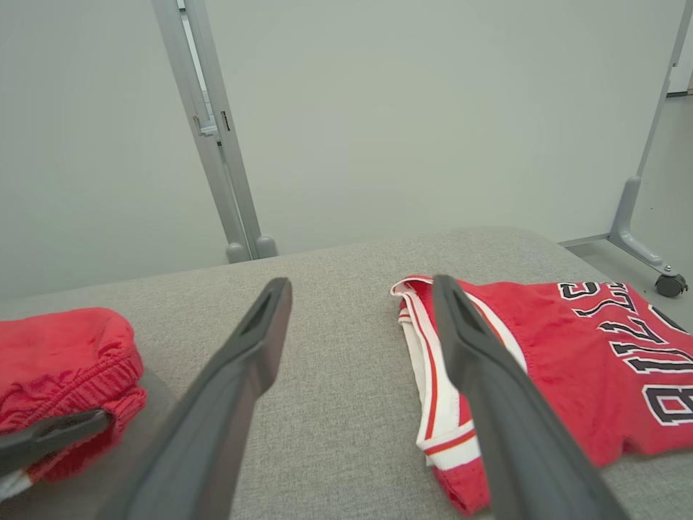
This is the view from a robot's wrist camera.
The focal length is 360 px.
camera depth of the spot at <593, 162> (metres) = 0.798
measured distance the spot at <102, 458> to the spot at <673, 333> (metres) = 0.397
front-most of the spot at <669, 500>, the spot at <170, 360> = spot at <669, 500>
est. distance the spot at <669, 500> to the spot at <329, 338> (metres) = 0.226
